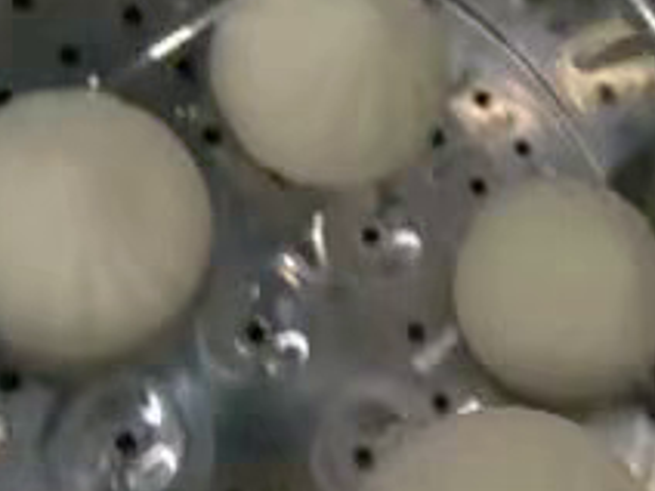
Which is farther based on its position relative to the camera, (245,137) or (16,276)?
(245,137)

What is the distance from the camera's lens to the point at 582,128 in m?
0.349

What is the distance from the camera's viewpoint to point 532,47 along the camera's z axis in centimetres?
35.3

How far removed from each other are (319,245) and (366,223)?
1.8cm

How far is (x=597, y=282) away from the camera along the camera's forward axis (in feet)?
0.986

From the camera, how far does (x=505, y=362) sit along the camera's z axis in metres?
0.306

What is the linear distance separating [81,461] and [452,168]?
0.154 meters

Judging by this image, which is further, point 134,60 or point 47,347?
point 134,60

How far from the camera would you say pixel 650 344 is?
0.993 ft

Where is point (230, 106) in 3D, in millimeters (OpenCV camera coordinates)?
(-29, -42, 332)

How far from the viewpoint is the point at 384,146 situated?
0.327 meters

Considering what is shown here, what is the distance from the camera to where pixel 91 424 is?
1.005 ft

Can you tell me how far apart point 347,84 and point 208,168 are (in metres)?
0.055

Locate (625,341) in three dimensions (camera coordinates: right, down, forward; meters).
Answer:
(0.090, 0.029, 0.298)

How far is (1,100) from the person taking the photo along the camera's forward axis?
0.338 m

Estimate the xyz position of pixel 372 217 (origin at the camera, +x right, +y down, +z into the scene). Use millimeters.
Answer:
(16, -9, 345)

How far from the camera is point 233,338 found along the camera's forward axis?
12.76 inches

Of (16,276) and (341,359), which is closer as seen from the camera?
(16,276)

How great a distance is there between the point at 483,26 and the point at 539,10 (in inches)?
0.90

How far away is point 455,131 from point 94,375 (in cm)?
14.5

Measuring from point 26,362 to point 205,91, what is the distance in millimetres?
106
